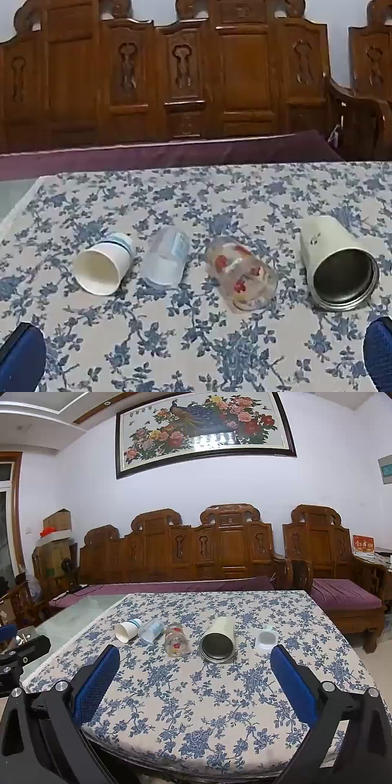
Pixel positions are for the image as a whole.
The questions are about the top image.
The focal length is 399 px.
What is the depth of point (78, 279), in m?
0.528
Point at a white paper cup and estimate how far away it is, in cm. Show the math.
Pixel: (103, 266)
Edges: (86, 291), (117, 236)
Size in pixels = sqrt((117 - 86)**2 + (291 - 236)**2) = 63 px
Physical size ~ 8.9 cm
Depth = focal length * physical size / size in pixels = 399 * 8.9 / 63 = 56.4 cm
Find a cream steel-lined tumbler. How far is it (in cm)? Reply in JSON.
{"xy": [338, 264], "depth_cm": 47.6}
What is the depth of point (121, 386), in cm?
38.4
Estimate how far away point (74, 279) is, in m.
0.563
